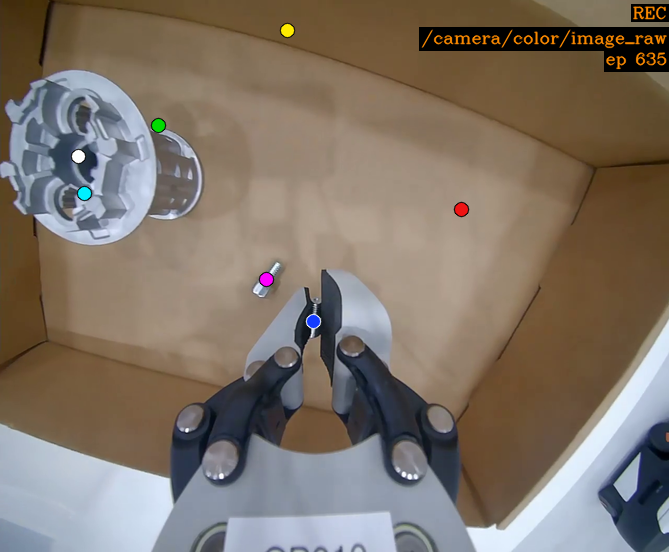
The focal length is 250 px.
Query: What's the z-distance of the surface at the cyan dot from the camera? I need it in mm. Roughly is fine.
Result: 88 millimeters
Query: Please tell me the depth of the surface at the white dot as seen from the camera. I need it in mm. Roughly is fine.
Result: 83 millimeters
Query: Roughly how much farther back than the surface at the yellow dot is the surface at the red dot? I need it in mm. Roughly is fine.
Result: 40 millimeters
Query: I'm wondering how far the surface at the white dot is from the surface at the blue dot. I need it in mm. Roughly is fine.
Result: 108 millimeters
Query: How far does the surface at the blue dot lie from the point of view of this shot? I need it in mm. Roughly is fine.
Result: 111 millimeters
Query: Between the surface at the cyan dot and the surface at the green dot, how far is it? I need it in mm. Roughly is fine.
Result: 66 millimeters
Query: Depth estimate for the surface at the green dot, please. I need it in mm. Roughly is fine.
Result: 130 millimeters
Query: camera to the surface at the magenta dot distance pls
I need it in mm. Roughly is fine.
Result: 147 millimeters
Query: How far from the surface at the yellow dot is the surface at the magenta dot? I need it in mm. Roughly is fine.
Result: 121 millimeters
